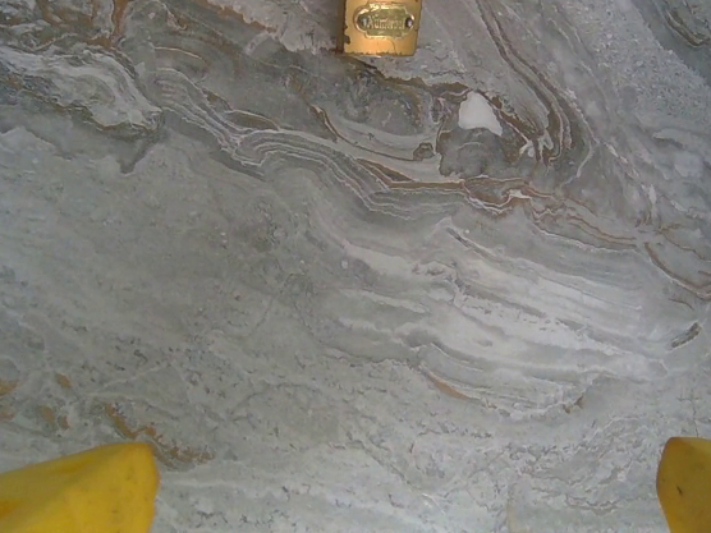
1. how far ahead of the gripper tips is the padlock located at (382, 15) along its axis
The padlock located at (382, 15) lies ahead of the gripper tips, along the gripper axis, by 0.126 meters.
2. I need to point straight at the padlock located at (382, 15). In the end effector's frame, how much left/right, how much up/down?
The in-plane displacement from the gripper axis to the padlock located at (382, 15) amounts to 0.006 meters to the left and 0.078 meters up.
